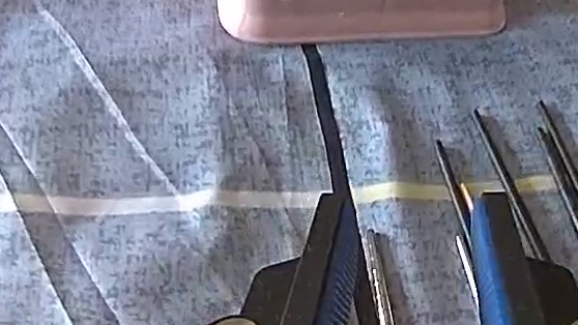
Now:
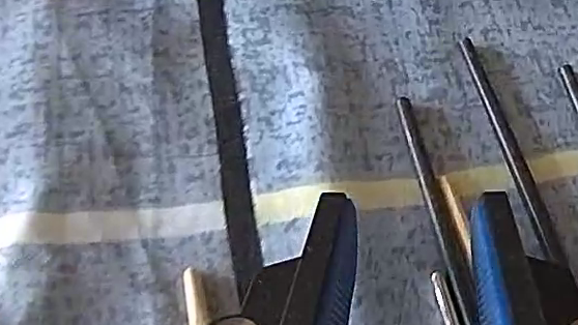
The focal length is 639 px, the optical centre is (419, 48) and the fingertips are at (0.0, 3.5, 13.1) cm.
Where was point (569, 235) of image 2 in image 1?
[540, 224]
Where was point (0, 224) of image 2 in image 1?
[193, 196]
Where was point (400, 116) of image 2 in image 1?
[436, 151]
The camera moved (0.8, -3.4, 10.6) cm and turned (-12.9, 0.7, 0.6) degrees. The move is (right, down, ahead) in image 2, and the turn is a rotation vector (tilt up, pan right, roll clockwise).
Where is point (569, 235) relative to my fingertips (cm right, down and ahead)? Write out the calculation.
In image 1: (540, 224)
Lens distortion: large, but it mostly cancels out here
Without the rotation = (540, 224) rotated by (12.9, -0.7, -0.6) degrees = (529, 75)
Shift in y = 75 - 235 = -160 px
Pixels from centre = 75 - 48 = 27 px
Depth = (focal length * move down - pixels from centre * move ahead) / shift = (639 * (-3.4) - 27 * 10.6) / (-160) = (-2172.6 - 286.2) / (-160) = -2458.8 / (-160) = 15.4 cm
Right of the camera ~ 3.8 cm
Down from the camera ~ 4.8 cm
From the fingertips = (right, down, depth) - fingertips = (3.8, 4.8, 15.4) - (0.0, 3.5, 13.1) = (3.8, 1.3, 2.3) cm
Between the fingers? no
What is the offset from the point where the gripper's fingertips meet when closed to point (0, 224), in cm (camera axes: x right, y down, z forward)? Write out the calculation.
In image 1: (193, 196)
Lens distortion: too large to triangulate
Estimated depth ~ 11.4 cm
Right of the camera ~ -9.2 cm
Down from the camera ~ 3.9 cm
From the fingertips = (right, down, depth) - fingertips = (-9.2, 3.9, 11.4) - (0.0, 3.5, 13.1) = (-9.2, 0.4, -1.7) cm
Between the fingers? no
